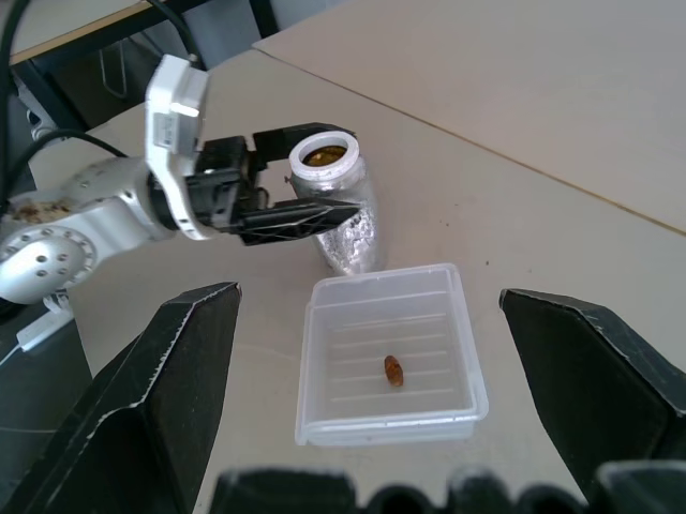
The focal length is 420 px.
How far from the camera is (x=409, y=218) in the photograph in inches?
14.13

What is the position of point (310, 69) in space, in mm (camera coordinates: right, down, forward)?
(-39, -268, 597)

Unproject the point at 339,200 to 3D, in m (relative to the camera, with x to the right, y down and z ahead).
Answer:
(0.001, -0.036, 0.272)

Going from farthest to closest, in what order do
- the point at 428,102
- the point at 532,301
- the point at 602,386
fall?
the point at 428,102
the point at 532,301
the point at 602,386

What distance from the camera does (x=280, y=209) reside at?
261mm

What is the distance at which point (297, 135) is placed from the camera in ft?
1.020

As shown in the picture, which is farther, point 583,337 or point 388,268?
point 388,268

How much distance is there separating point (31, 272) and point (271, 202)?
0.210 m

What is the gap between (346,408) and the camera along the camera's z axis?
261 mm

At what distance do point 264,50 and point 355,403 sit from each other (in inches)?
24.33

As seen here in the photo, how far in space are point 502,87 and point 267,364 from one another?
15.12 inches

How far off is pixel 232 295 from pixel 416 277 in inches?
8.44

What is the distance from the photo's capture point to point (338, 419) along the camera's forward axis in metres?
0.257

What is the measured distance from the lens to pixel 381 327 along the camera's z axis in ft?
0.968

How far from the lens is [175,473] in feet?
0.213

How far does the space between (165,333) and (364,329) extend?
0.235 meters

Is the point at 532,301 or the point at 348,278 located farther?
the point at 348,278

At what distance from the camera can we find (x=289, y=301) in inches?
13.02

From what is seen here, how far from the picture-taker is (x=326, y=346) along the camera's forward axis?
29.3 centimetres

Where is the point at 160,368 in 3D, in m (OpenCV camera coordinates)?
(-0.027, 0.017, 0.063)

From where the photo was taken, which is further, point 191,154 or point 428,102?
point 428,102

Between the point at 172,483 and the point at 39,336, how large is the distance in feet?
4.308

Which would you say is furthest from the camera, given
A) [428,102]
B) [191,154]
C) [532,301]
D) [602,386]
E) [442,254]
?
[428,102]
